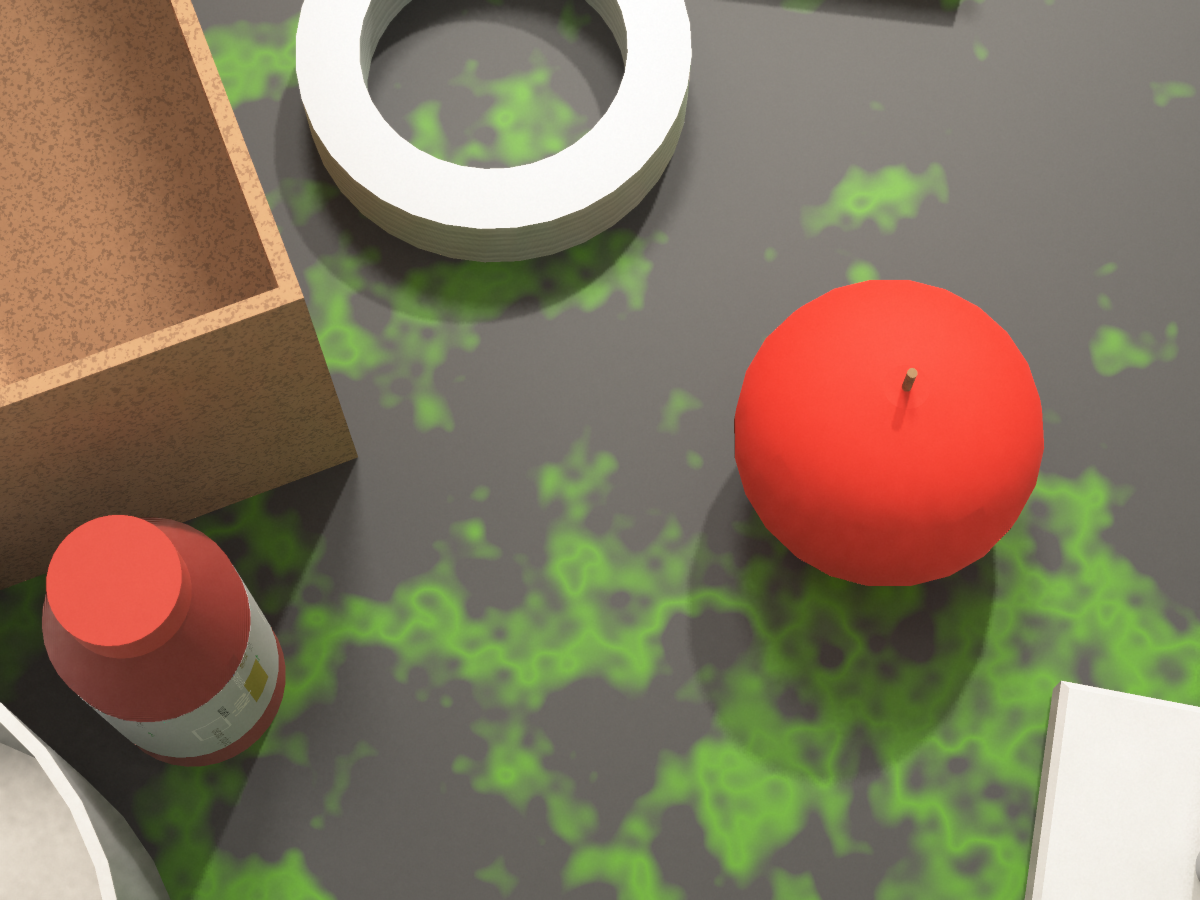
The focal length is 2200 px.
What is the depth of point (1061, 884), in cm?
56.0
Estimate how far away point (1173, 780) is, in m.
0.568
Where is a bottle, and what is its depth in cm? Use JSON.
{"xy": [162, 638], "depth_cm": 49.4}
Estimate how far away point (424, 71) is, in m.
0.646
